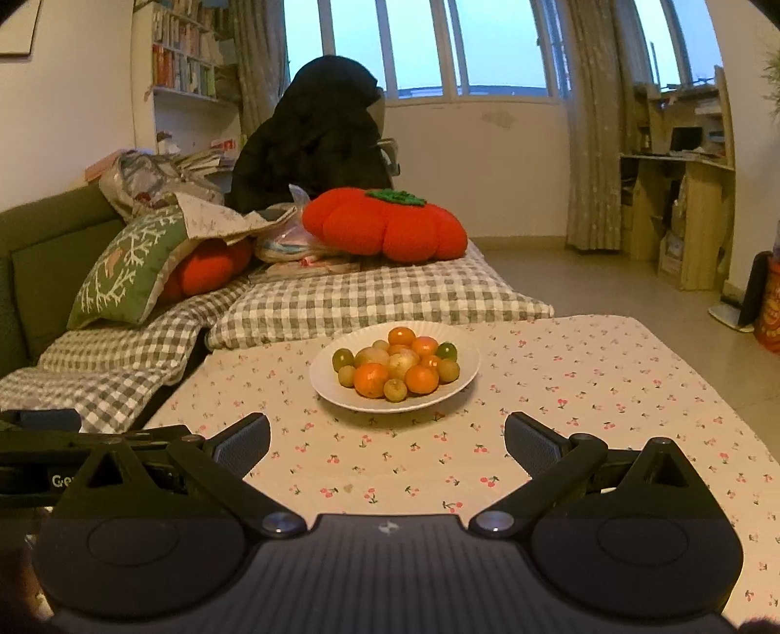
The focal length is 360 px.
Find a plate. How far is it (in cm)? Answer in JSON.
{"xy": [323, 377], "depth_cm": 43.3}
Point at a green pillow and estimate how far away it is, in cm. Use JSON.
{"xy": [123, 287], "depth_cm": 55.8}
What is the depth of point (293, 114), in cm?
127.2
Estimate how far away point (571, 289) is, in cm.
164.2
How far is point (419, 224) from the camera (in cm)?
68.1
